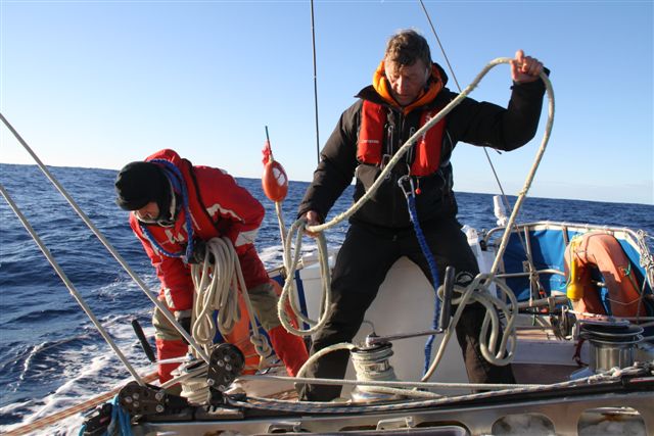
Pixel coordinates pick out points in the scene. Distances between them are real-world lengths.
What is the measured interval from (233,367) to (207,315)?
0.62 meters

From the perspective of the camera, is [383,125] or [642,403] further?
[383,125]

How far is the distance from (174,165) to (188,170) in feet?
0.28

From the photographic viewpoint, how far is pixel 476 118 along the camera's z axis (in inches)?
90.5

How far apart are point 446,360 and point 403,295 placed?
0.37m

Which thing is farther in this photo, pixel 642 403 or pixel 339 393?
pixel 339 393

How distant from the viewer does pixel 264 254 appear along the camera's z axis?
392 inches

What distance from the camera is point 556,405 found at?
5.22 feet

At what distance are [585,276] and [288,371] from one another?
2.64 metres

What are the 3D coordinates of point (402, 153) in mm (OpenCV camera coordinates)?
(251, -215, 1869)

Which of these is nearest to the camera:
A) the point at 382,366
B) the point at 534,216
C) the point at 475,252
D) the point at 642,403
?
the point at 642,403

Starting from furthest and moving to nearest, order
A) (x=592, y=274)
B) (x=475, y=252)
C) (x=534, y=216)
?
(x=534, y=216), (x=592, y=274), (x=475, y=252)

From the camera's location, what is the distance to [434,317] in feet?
7.50

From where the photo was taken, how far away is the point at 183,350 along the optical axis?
2934 mm

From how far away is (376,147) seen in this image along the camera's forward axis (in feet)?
7.82

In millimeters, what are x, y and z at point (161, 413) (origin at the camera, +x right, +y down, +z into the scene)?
(-525, 620, 1776)

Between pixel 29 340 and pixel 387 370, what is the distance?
5210 millimetres

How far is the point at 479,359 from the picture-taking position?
2.21 metres

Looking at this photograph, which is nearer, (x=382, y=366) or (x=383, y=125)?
(x=382, y=366)

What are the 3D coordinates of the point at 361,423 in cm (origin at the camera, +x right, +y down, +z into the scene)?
(10, 62, 170)

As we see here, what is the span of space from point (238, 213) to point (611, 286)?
286cm

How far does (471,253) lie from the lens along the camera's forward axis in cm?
237

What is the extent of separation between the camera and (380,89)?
2334 millimetres
